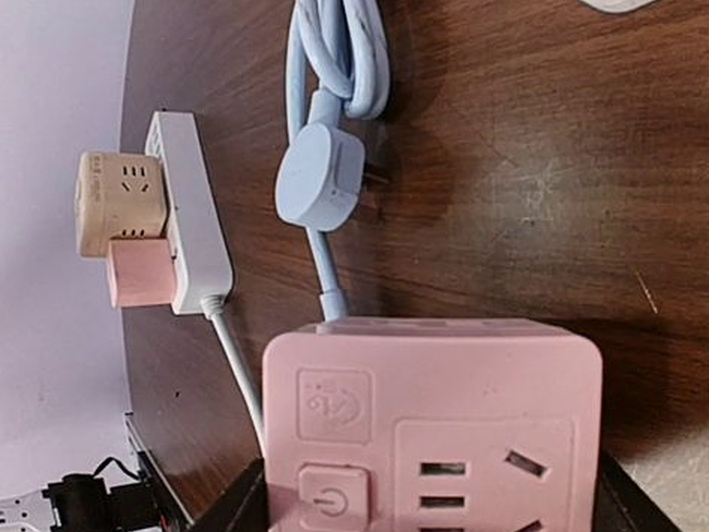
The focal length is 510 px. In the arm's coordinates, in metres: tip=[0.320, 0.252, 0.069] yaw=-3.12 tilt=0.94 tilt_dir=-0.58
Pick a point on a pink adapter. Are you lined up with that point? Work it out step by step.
Pink adapter: pixel (433, 442)
Where the gripper would land if it went straight down: (425, 486)
Error right in the image ~ 0.012 m
Error up in the image ~ 0.017 m
Image right, in the arm's axes = (cos(yaw), sin(yaw)) = (cos(-3.12), sin(-3.12)) = (-1.000, -0.022)
Image up, in the arm's axes = (-sin(yaw), cos(yaw)) = (0.022, -1.000)
Move = error right * image right + error up * image up = 0.012 * (-1.000, -0.022) + 0.017 * (0.022, -1.000) = (-0.012, -0.017) m
New position = tip + move = (0.320, 0.252) + (-0.012, -0.017) = (0.308, 0.235) m
Length of the move = sqrt((-0.012)**2 + (-0.017)**2) = 0.021 m
Lined up (within 0.02 m)? 0.021 >= 0.02, so no
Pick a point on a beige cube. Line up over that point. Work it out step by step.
Beige cube: pixel (120, 191)
Where the gripper would land if it went straight down: (425, 486)
Error right in the image ~ -0.271 m
Error up in the image ~ 0.086 m
Image right, in the arm's axes = (cos(yaw), sin(yaw)) = (cos(-3.12), sin(-3.12)) = (-1.000, -0.022)
Image up, in the arm's axes = (-sin(yaw), cos(yaw)) = (0.022, -1.000)
Move = error right * image right + error up * image up = -0.271 * (-1.000, -0.022) + 0.086 * (0.022, -1.000) = (0.273, -0.080) m
New position = tip + move = (0.320, 0.252) + (0.273, -0.080) = (0.593, 0.172) m
Length of the move = sqrt(0.273**2 + (-0.080)**2) = 0.284 m
Lined up to begin with (within 0.02 m)? 0.284 >= 0.02, so no
